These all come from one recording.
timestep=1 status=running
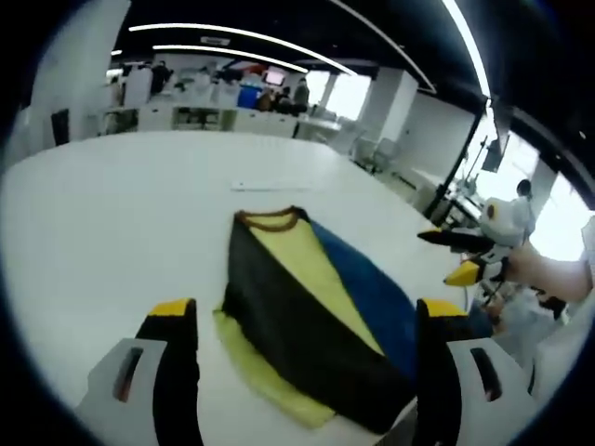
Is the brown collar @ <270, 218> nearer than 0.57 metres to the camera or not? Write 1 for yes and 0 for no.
1
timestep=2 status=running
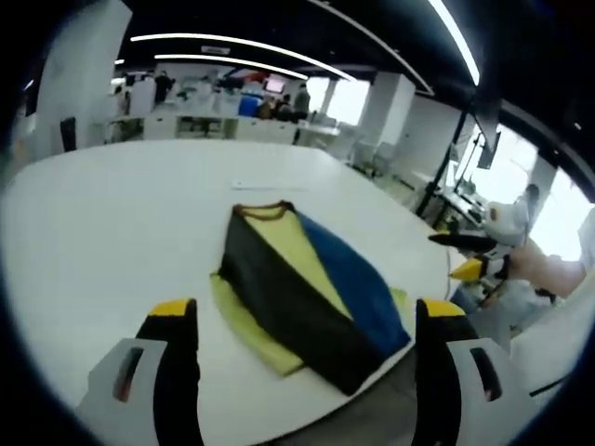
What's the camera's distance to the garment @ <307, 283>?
0.32 metres
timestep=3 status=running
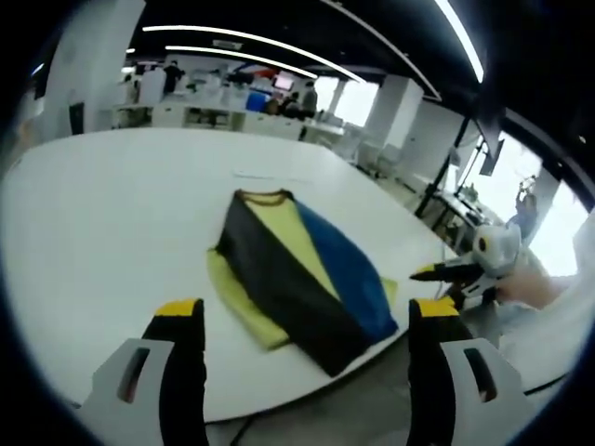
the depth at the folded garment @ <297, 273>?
0.32 metres
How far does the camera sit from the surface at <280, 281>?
0.29 metres
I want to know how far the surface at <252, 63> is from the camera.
6.45 metres
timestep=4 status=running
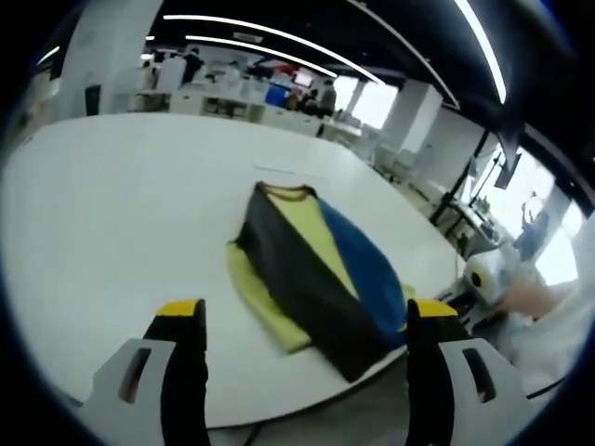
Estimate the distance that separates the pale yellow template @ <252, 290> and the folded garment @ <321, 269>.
0.12 metres
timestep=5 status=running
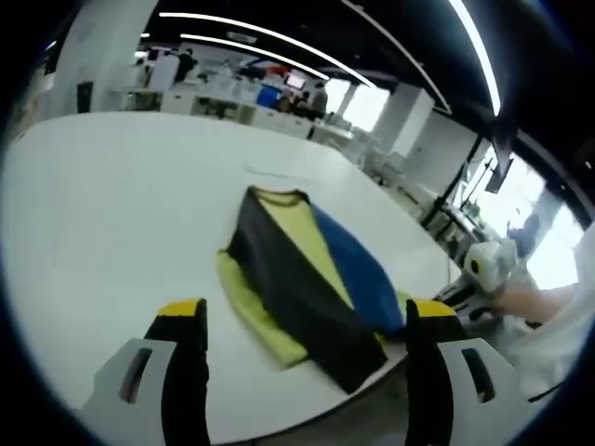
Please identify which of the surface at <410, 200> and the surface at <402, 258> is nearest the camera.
the surface at <402, 258>
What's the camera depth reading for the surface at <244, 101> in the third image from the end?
2.12 metres
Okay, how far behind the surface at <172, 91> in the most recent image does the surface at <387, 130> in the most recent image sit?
2.49 metres
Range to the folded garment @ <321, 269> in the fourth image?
0.31 metres
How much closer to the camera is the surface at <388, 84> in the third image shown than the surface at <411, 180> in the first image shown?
1.03 metres
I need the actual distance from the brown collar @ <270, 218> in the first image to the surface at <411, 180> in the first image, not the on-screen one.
5.11 metres
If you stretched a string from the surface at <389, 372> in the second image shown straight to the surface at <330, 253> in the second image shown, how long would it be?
0.27 metres
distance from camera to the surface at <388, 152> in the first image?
3.43 metres
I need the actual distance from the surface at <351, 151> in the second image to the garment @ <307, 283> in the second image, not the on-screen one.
2.58 metres
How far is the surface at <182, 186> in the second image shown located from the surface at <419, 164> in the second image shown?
5.21 metres
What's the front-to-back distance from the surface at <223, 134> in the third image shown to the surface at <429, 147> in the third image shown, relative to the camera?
3.17 metres
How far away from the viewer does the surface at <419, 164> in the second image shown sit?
4.33 metres
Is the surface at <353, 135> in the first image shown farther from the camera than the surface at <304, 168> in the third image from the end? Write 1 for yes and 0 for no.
1
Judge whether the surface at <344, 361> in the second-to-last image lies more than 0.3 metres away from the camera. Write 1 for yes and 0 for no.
0
